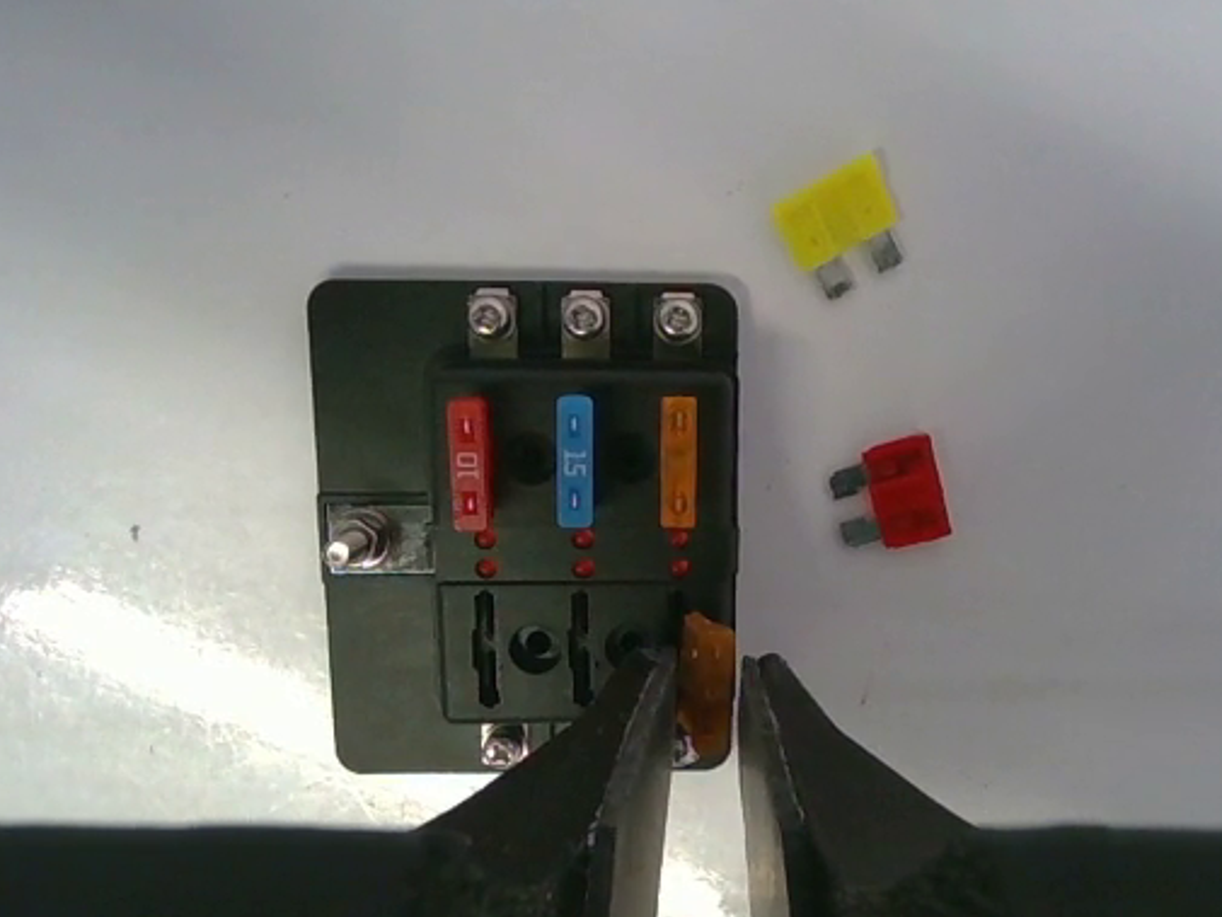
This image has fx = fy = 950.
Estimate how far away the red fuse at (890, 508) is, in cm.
17.5
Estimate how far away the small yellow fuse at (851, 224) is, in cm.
15.8
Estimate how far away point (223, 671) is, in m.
0.170
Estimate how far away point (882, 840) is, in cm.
7.6
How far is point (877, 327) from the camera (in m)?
0.167
